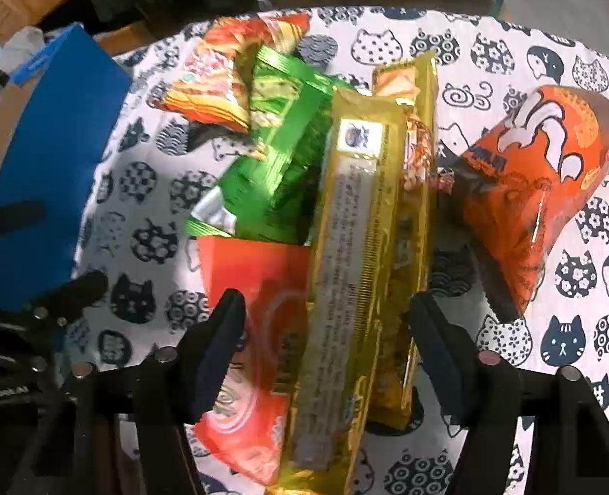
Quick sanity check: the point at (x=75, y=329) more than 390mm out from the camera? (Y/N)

N

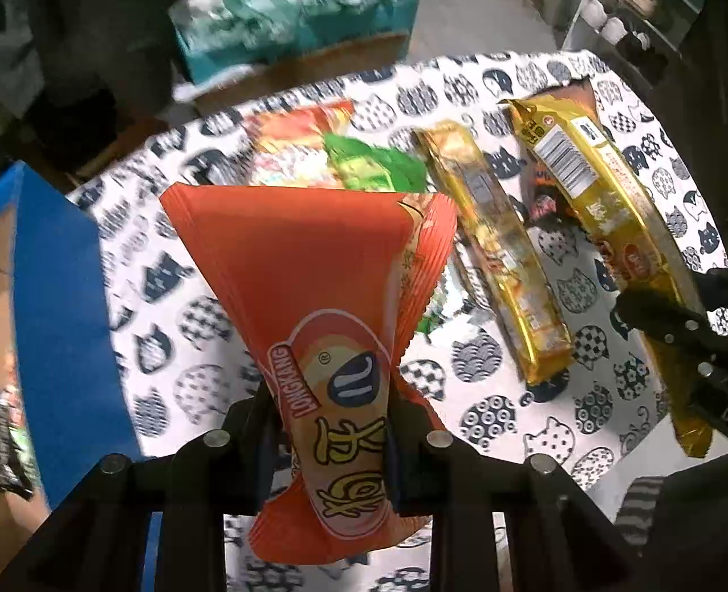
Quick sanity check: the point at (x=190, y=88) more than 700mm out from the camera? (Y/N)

N

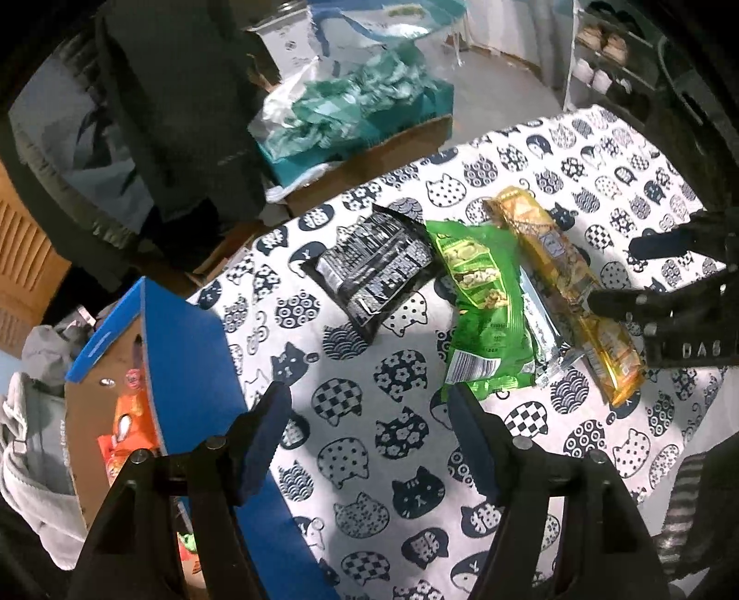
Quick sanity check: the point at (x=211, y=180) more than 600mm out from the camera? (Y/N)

N

